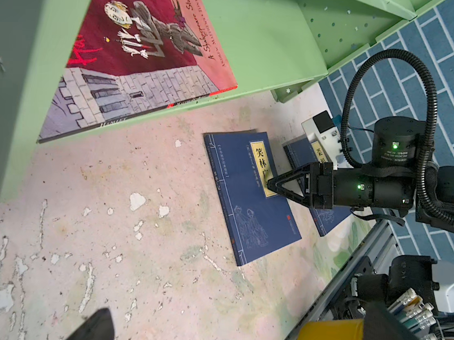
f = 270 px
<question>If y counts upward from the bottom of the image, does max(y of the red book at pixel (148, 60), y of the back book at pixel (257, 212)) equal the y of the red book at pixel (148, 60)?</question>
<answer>yes</answer>
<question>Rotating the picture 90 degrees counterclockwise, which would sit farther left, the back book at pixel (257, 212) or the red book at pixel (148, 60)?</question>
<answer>the red book</answer>
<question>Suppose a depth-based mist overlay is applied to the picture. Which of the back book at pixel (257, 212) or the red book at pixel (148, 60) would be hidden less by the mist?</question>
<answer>the red book</answer>
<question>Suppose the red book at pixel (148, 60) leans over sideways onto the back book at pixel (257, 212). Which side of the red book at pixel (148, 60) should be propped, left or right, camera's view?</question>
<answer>right</answer>
